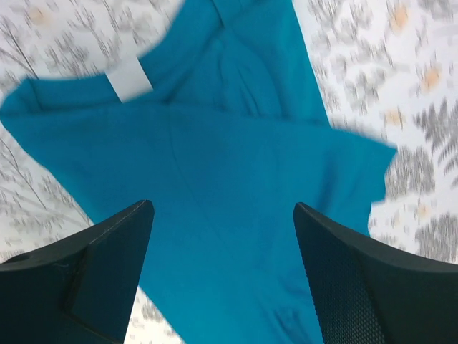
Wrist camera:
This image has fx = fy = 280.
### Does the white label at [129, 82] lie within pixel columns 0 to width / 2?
Yes.

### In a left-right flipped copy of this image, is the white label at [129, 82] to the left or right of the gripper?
Right.

